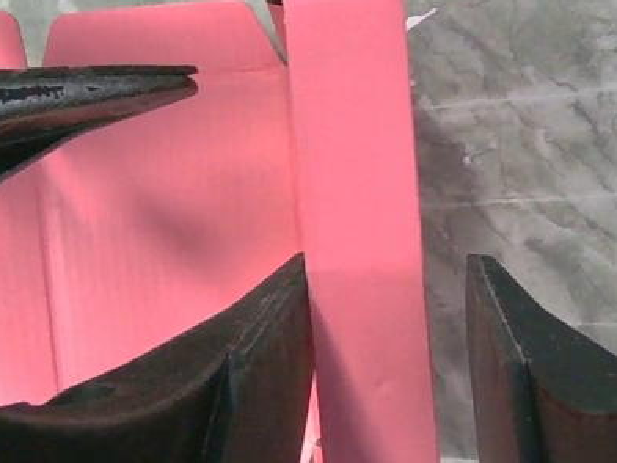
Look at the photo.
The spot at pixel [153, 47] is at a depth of 20.3 centimeters.
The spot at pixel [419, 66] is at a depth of 19.6 centimeters.
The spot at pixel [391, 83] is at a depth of 11.9 centimeters.
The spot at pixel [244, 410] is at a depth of 8.9 centimeters.
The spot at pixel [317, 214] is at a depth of 12.4 centimeters.
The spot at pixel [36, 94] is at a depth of 12.7 centimeters.
